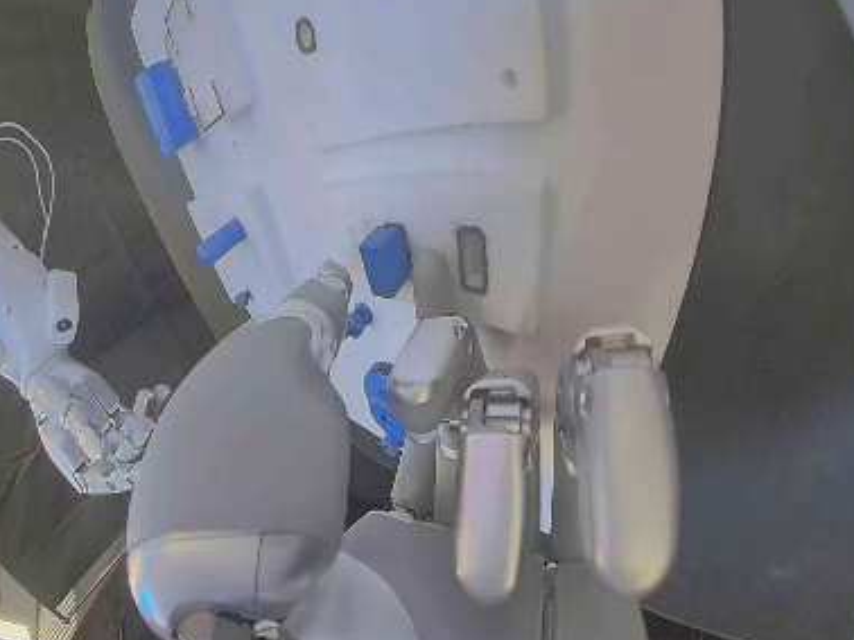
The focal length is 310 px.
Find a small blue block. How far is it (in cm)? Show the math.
Position in the image: (387, 258)
Edges: (364, 265), (407, 258)
Apparent size = √((407 - 364)² + (265 - 258)²) = 44 px
Physical size ≈ 1.9 cm
Distance from the camera = focal length × physical size / apparent size = 310 × 1.9 / 44 = 13.4 cm
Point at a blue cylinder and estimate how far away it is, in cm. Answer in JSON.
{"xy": [229, 236], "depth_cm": 20.5}
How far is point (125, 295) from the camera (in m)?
0.808
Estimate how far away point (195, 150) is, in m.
0.226
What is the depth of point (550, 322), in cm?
11.3
